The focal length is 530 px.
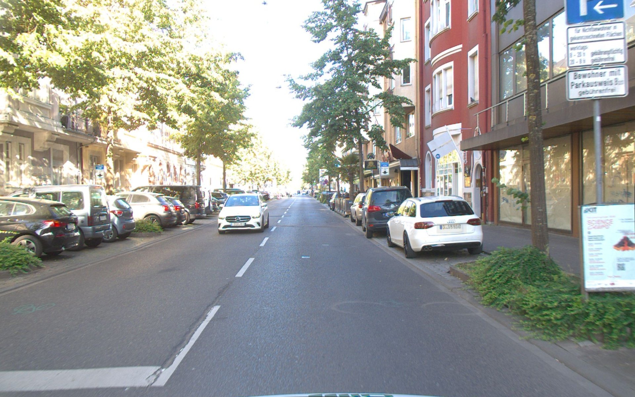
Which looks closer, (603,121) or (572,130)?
(603,121)

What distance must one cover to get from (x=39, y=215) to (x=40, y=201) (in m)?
0.47

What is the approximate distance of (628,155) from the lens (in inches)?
488

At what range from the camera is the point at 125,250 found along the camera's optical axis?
15.7 m

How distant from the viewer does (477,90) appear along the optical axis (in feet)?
73.5

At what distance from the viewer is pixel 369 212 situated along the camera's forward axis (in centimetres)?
1865

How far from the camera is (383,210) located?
1858 centimetres

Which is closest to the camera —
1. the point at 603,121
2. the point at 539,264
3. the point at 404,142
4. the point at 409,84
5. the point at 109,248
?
the point at 539,264

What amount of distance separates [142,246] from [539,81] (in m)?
13.0

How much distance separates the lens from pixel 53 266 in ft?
39.8

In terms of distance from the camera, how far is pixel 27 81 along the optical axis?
40.3ft

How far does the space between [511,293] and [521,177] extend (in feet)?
41.6

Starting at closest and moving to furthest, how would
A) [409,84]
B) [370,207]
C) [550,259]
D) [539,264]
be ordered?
[539,264], [550,259], [370,207], [409,84]

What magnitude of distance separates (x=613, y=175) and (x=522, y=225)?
502 cm

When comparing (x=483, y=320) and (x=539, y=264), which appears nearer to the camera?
(x=483, y=320)

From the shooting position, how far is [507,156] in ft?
64.4

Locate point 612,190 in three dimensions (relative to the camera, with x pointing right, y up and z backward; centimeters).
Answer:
(712, 12, -1313)

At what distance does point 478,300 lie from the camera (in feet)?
25.3

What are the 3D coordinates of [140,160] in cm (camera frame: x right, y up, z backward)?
(-1384, 249, -4046)

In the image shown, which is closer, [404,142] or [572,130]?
[572,130]

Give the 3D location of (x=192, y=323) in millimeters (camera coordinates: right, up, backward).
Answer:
(-1571, -1478, -6451)

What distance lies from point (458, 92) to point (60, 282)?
64.3ft

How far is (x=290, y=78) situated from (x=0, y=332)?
2555cm
